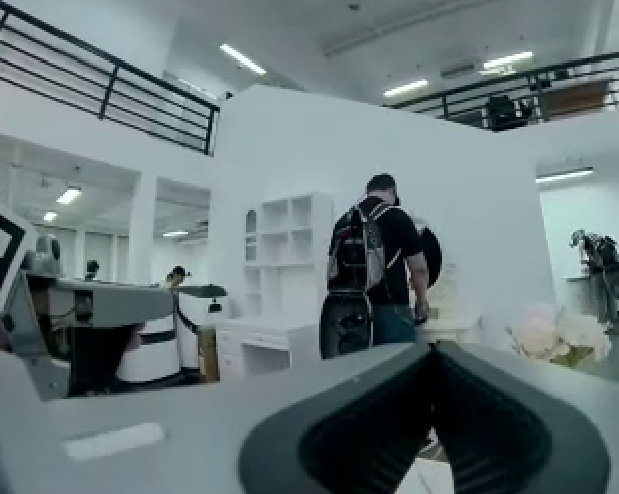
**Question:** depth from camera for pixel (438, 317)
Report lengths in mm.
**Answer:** Close to 2102mm.

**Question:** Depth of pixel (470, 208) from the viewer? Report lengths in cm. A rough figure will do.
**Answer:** Roughly 203cm from the viewpoint.

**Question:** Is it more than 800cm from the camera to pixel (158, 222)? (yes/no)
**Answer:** no

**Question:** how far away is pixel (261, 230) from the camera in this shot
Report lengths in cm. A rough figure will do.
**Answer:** Maybe 319cm.

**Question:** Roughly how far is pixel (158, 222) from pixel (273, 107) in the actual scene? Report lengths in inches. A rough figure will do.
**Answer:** It's about 107in.

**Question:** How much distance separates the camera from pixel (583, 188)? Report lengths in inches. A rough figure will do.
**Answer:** 115in, roughly.

